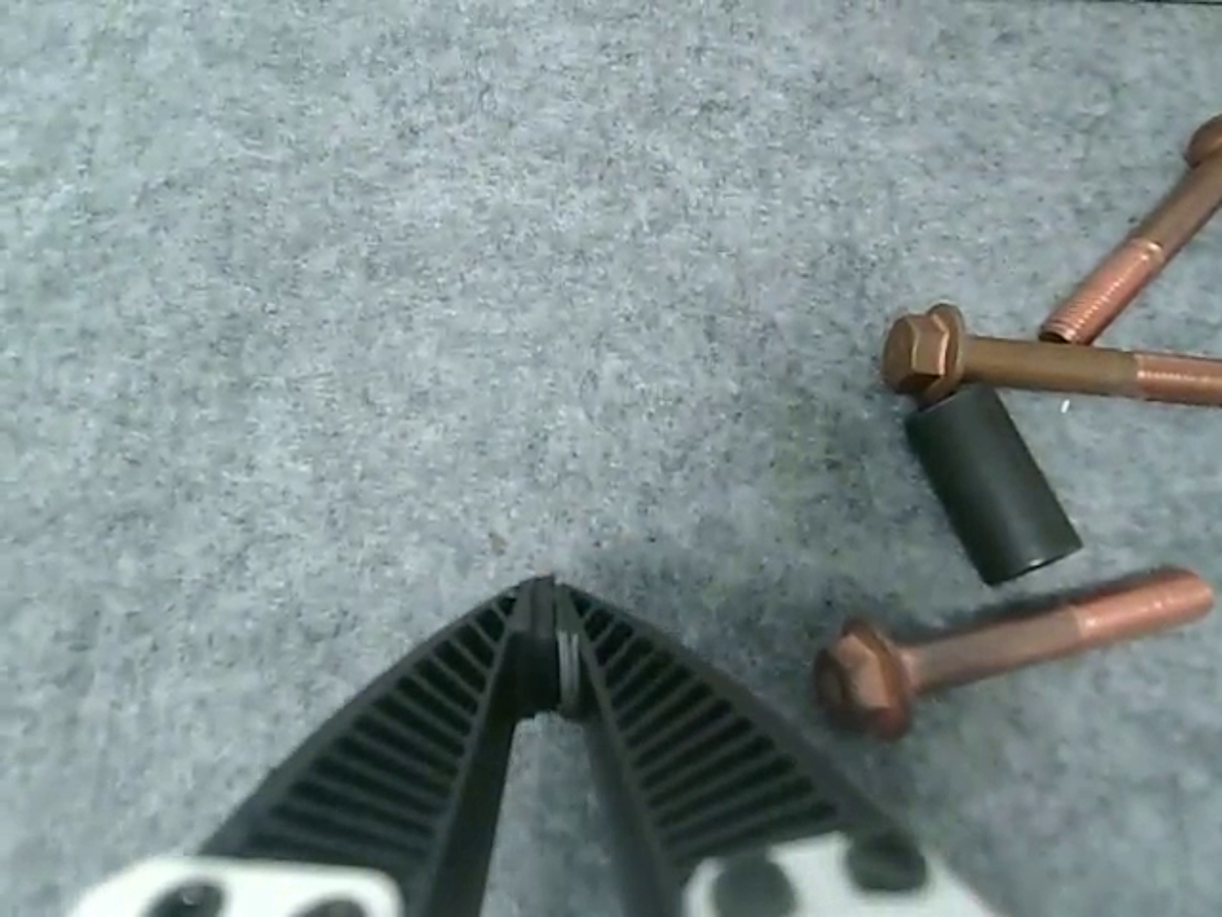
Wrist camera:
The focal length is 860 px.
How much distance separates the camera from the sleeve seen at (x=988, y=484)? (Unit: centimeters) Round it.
Approximately 16 cm.

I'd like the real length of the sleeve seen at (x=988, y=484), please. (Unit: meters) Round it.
Approximately 0.03 m.

